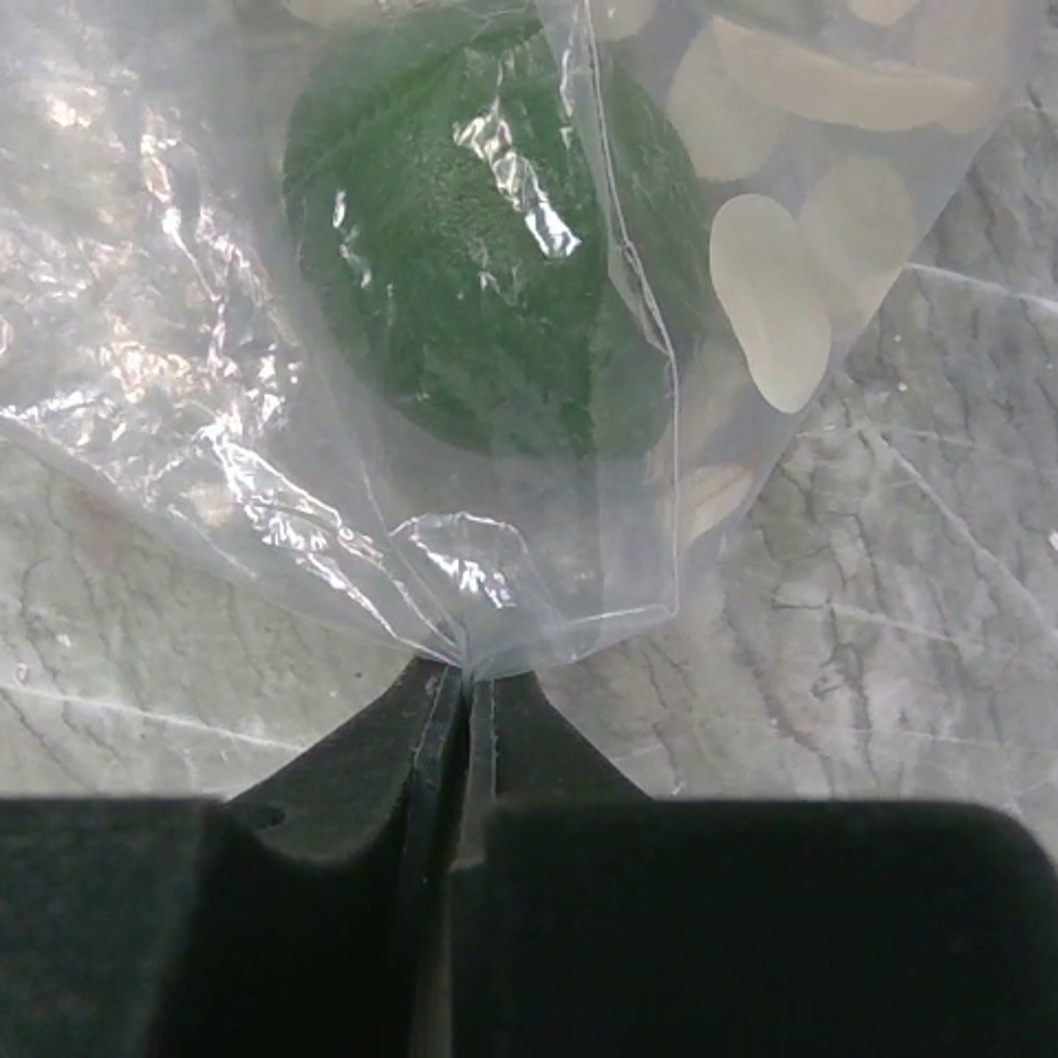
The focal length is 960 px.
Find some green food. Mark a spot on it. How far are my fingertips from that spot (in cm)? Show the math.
Where the fingertips would meet: at (473, 645), depth ≈ 14.9 cm
Green food: at (444, 208), depth ≈ 16.7 cm
Ahead = object depth - fingertip depth = 16.7 - 14.9 = 1.8 cm
Right of the fingertips ≈ -0.6 cm
Down from the fingertips ≈ -7.4 cm
Straight-line distance = sqrt(ahead^2 + right^2 + down^2) = sqrt(1.8^2 + (-0.6)^2 + (-7.4)^2) = 7.6 cm
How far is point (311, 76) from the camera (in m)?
0.189
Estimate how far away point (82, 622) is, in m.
0.202
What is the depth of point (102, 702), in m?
0.203
